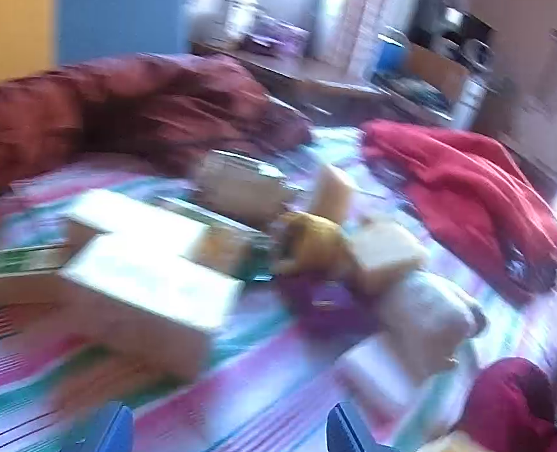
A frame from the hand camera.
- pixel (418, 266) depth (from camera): 30.0 cm
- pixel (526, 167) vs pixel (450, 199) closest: pixel (450, 199)
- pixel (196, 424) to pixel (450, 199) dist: 47.3 cm
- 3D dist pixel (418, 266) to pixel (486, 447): 14.7 cm
